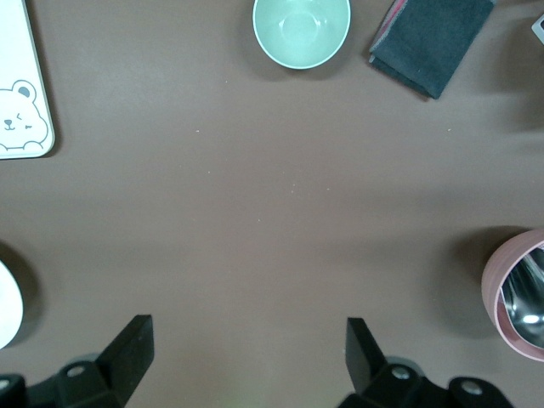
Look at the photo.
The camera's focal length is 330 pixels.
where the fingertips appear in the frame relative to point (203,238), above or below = below
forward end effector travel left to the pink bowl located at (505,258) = 28 cm
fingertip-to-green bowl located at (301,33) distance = 41 cm
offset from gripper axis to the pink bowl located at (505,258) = 33 cm right / 5 cm down
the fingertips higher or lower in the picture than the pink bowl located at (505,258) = lower
